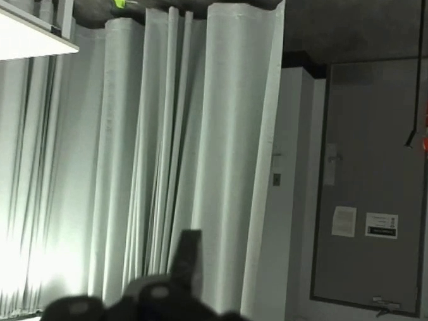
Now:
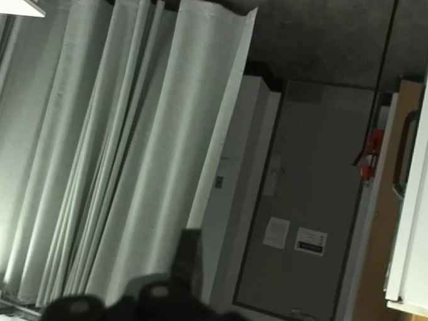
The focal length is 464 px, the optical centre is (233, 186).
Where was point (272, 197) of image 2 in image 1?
[333, 187]
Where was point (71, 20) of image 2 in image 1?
[108, 48]
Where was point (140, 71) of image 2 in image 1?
[179, 84]
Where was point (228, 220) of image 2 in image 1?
[291, 216]
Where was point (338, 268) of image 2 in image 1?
[414, 250]
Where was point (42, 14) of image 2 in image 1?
[75, 49]
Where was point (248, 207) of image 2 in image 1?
[309, 200]
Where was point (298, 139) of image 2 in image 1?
[350, 123]
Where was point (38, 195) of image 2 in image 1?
[104, 220]
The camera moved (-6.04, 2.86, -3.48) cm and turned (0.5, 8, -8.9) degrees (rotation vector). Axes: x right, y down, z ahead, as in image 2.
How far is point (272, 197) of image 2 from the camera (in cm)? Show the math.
Same point in image 1: (333, 187)
Lens distortion: small
With the camera's turn undone = (333, 187) rotated by (-0.5, -8, 8.9) degrees = (265, 201)
Disparity in x = 265 - 272 = -7 px, too small to triangulate
Estimated depth ~ 377.2 cm
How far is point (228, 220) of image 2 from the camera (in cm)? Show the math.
Same point in image 1: (291, 216)
Lens distortion: small
With the camera's turn undone = (291, 216) rotated by (-0.5, -8, 8.9) degrees = (221, 223)
Disparity in x = 221 - 228 = -7 px, too small to triangulate
Estimated depth ~ 374.0 cm
